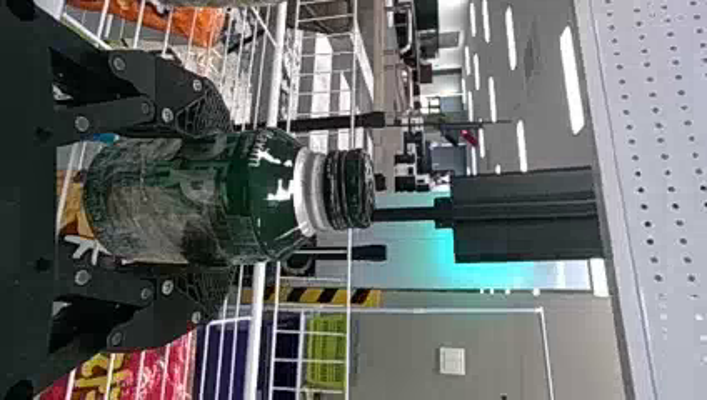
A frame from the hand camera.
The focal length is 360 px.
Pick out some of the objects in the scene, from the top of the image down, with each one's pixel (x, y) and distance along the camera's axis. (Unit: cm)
1. white perforated metal panel: [646, 62], 36.0 cm
2. white light switch: [452, 360], 183.2 cm

